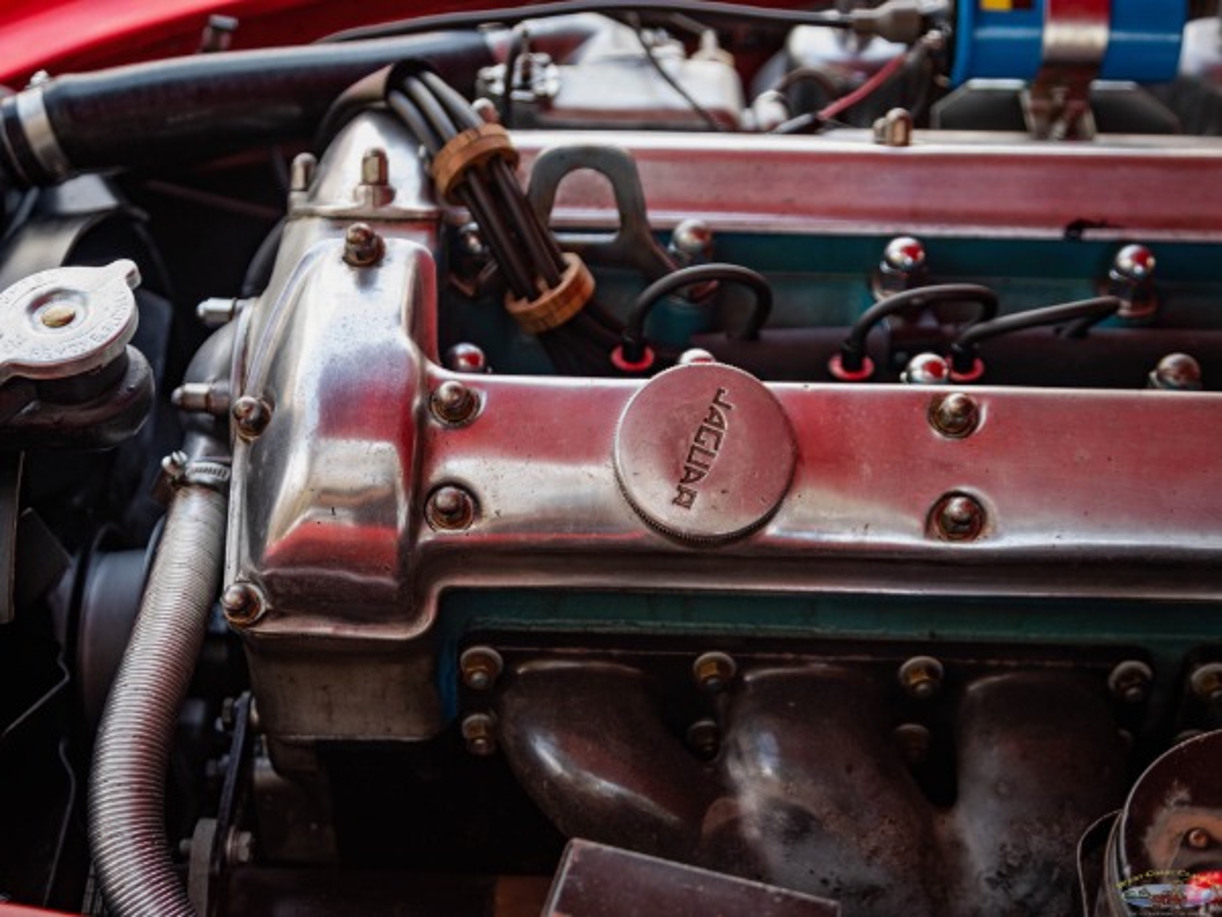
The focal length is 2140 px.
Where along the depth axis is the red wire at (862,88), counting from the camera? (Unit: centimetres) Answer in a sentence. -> In camera coordinates, the red wire at (862,88) has a depth of 123.6cm.
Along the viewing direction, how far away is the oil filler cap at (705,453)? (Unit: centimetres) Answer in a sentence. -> The image puts the oil filler cap at (705,453) at a depth of 86.1cm.
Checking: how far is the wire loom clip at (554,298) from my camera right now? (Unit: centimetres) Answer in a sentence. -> From the lens, the wire loom clip at (554,298) is about 96.1cm away.
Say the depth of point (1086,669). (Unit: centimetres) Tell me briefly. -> Point (1086,669) is at a depth of 90.5cm.
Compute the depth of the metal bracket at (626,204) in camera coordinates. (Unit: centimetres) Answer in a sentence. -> The estimated depth of the metal bracket at (626,204) from the camera is 98.9cm.
